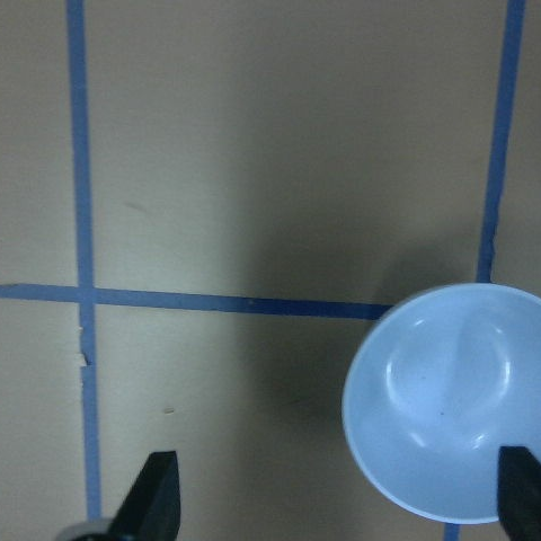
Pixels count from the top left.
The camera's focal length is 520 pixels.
In the gripper's forward direction, the gap from the tips to the blue bowl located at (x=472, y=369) measures 15 cm.
To line the gripper up with the blue bowl, it needs to move 9 cm right.
